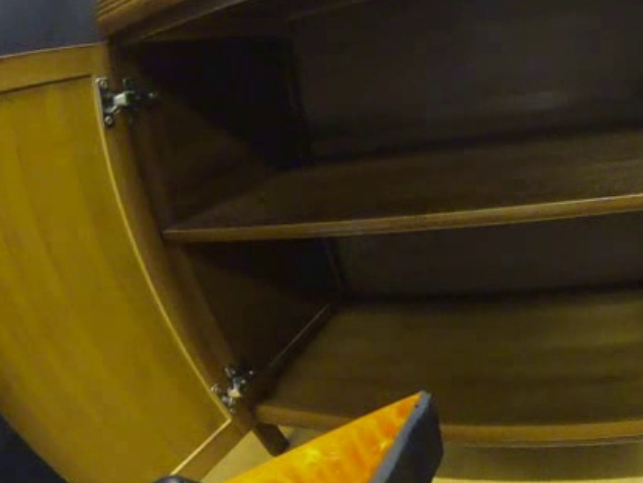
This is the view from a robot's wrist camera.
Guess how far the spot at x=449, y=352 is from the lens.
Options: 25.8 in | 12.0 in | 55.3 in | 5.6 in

25.8 in

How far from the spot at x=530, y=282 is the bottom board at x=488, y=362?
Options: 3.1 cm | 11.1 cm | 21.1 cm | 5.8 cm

21.1 cm

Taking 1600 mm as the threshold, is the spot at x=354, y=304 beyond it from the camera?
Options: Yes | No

No

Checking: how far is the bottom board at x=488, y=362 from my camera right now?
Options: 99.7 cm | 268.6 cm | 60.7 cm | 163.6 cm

60.7 cm

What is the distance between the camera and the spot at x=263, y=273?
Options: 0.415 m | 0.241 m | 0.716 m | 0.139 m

0.716 m

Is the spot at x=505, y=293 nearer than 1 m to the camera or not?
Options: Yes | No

Yes

